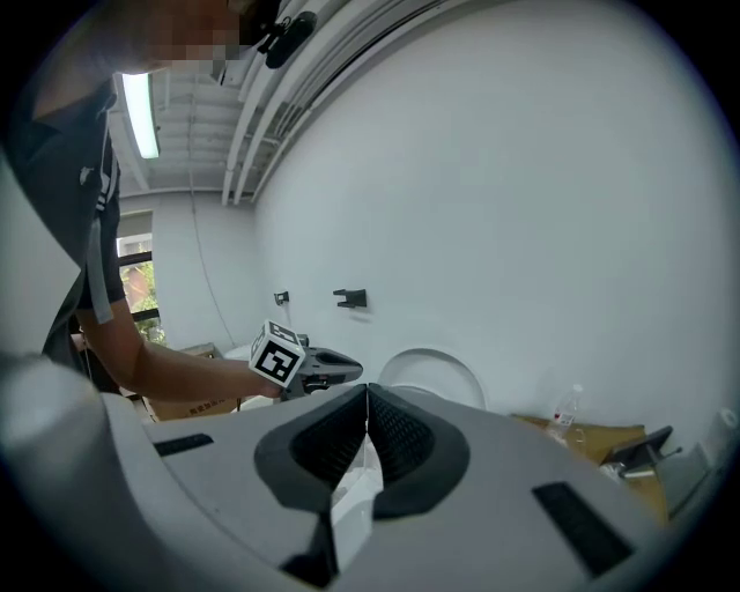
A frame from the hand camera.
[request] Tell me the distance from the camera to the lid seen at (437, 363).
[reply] 17.7 inches
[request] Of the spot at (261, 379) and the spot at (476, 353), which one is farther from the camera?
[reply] The spot at (476, 353)
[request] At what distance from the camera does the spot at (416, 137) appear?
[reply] 21.7 inches
